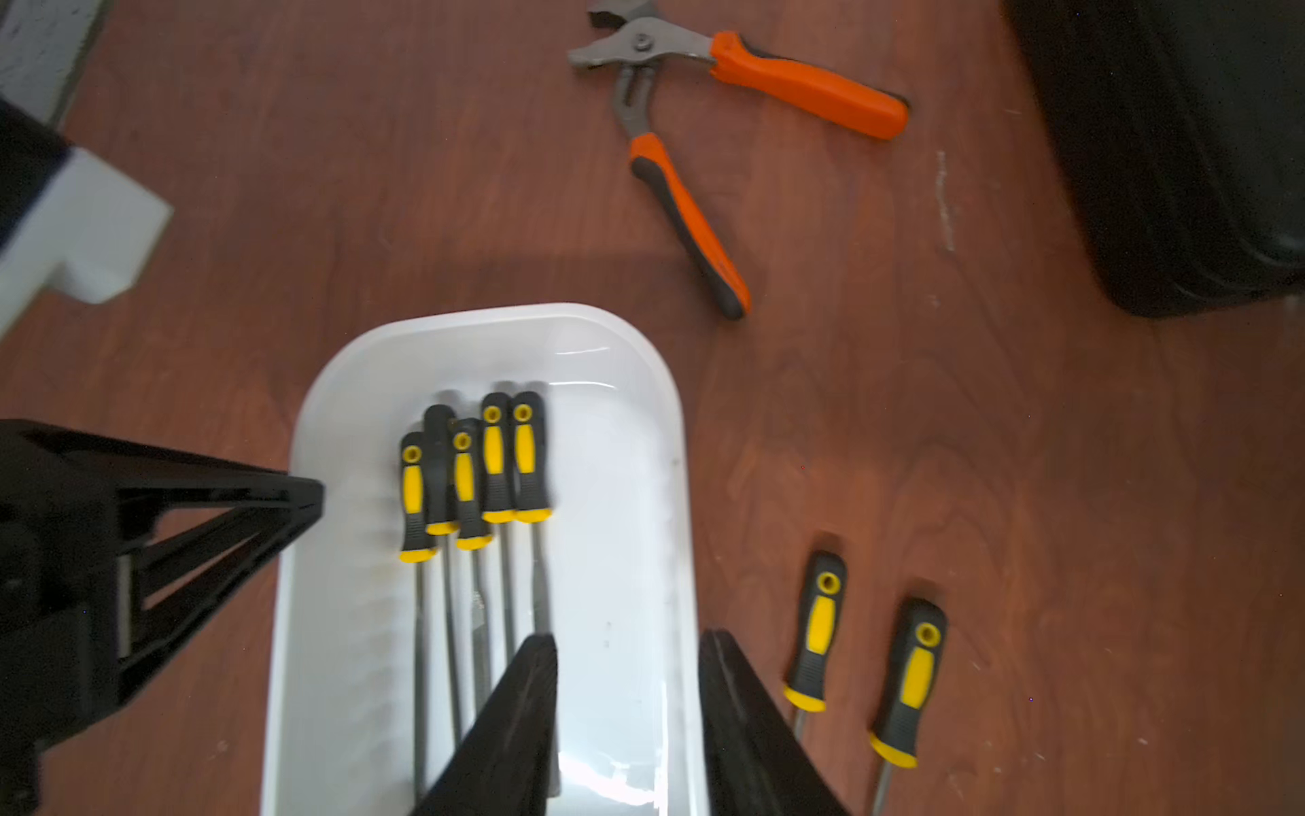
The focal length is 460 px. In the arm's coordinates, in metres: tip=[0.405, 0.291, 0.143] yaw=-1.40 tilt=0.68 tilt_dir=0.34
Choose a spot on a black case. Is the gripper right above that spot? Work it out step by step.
Black case: pixel (1171, 83)
Where the gripper would land: (675, 574)
Gap right in the image ≈ 0.188 m
Gap up in the image ≈ 0.174 m
Image right, in the arm's axes = (cos(yaw), sin(yaw)) = (cos(-1.40), sin(-1.40)) = (0.170, -0.985)
Image up, in the arm's axes = (-sin(yaw), cos(yaw)) = (0.985, 0.170)
Move = gap right × image right + gap up × image up = 0.188 × (0.170, -0.985) + 0.174 × (0.985, 0.170) = (0.203, -0.156) m
Goal = tip + move = (0.405, 0.291) + (0.203, -0.156) = (0.608, 0.135) m
Length of the move = √(0.203² + (-0.156)²) = 0.256 m
Lined up (within 0.02 m)? 0.256 ≥ 0.02, so no
